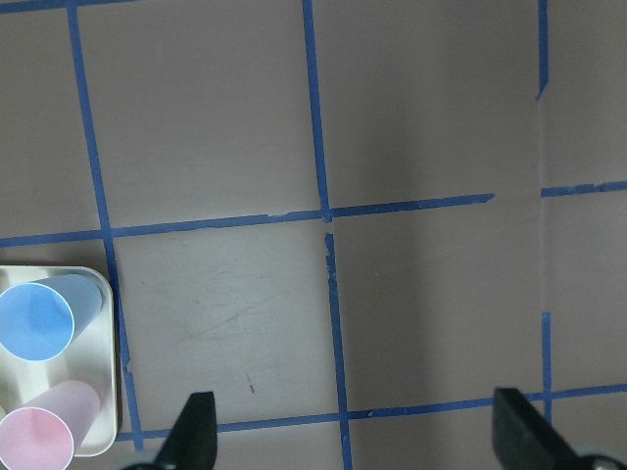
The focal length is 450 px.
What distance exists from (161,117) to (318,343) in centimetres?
30.0

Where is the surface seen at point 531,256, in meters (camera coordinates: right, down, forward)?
(0.241, 0.022, 0.509)

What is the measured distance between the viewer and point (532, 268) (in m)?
0.511

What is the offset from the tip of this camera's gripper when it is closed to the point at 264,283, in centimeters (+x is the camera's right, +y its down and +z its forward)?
(-7.1, -0.5, 34.6)

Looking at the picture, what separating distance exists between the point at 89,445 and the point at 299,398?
0.824 feet

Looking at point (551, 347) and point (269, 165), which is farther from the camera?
point (551, 347)

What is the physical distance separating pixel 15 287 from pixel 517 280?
51.6 cm

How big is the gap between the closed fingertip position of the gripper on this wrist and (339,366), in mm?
374

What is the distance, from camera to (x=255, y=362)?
51.9 cm

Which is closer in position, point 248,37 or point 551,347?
point 248,37

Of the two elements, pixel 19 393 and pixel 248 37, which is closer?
pixel 248 37

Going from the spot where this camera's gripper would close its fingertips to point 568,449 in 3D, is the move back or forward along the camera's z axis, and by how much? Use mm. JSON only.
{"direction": "back", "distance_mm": 49}

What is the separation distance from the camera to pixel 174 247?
0.498m

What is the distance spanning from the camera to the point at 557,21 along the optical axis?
1.554 feet

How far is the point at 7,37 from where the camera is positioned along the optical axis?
1.515 feet

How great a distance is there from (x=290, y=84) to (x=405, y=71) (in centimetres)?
12.1

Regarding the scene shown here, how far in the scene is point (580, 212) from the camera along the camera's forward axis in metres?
0.504

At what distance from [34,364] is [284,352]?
28.4 centimetres

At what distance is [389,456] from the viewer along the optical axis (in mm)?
540

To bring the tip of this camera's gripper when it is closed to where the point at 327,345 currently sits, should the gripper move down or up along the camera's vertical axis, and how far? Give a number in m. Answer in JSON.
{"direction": "down", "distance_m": 0.066}

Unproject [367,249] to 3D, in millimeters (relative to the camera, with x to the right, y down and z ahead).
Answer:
(57, 14, 503)

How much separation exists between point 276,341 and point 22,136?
13.75 inches

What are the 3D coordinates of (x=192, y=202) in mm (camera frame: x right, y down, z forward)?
(-134, -38, 491)

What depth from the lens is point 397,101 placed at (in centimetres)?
48.1

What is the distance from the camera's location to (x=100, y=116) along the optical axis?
47.6 centimetres
